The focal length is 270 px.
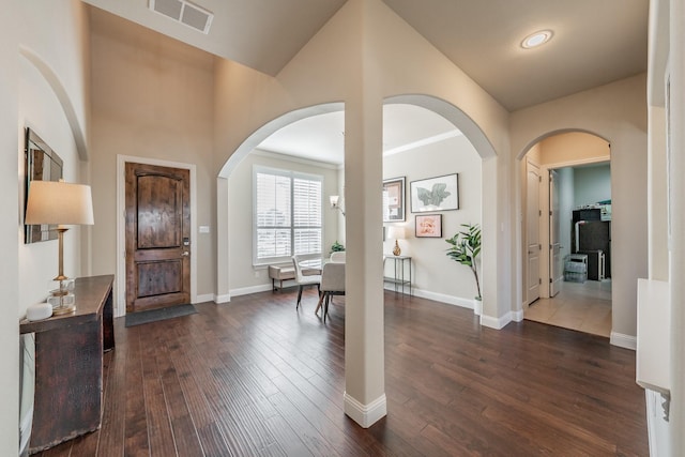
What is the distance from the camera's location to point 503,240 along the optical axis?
3586 mm

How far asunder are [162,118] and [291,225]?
2.98 metres

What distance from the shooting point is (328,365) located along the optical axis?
2.53 meters

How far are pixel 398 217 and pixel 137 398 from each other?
4523mm

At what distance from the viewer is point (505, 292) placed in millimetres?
3586

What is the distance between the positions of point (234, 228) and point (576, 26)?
530 centimetres

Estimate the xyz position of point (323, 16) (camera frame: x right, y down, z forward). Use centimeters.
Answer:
(-15, -164, 206)

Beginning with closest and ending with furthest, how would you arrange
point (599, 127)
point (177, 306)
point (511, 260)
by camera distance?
point (599, 127) → point (511, 260) → point (177, 306)

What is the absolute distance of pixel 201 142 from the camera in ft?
15.2

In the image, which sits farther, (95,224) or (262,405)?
(95,224)

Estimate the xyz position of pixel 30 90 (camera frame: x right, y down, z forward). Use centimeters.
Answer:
(-197, -87, 168)

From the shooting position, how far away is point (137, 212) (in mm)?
4098

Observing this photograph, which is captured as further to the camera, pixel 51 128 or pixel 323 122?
pixel 323 122

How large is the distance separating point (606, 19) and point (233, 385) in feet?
13.7

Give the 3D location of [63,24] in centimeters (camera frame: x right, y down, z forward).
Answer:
(-218, -160, 208)

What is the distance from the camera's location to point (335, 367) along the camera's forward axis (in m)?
2.49

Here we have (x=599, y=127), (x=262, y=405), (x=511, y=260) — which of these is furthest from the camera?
(x=511, y=260)

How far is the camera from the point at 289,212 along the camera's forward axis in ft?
19.5

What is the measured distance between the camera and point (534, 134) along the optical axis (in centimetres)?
352

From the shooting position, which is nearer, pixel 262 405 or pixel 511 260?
pixel 262 405

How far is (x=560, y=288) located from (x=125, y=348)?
735 centimetres

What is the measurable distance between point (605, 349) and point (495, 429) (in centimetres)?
208

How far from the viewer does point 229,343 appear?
3021 millimetres
